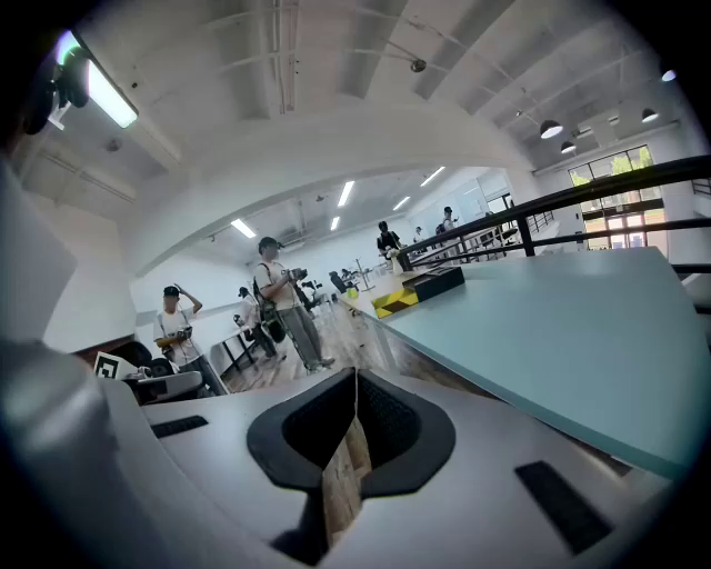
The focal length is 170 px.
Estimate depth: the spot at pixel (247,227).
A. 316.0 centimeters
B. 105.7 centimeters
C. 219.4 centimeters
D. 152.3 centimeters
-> A.
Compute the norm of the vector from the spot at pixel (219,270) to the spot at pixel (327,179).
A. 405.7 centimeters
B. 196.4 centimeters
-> A.
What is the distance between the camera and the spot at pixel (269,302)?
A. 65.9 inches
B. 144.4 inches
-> A.
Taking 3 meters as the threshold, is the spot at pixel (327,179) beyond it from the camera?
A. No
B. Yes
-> A.
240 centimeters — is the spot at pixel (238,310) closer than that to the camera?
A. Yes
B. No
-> B.
